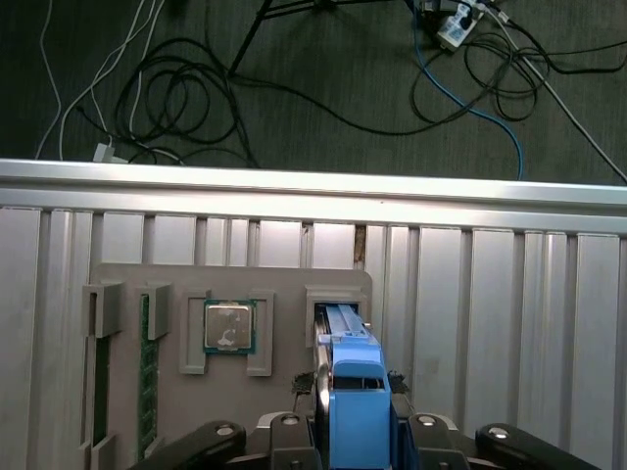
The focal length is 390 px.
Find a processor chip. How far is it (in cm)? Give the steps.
Position in the image: (229, 333)
Edge pixels: (228, 353), (229, 301)
Span in pixels = √((229 - 228)² + (353 - 301)²) = 52 px
Physical span ≈ 3.7 cm
Depth = focal length × physical span / span in pixels = 390 × 3.7 / 52 = 27.8 cm
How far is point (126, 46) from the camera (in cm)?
115.7
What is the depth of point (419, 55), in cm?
112.6
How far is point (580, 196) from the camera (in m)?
0.287
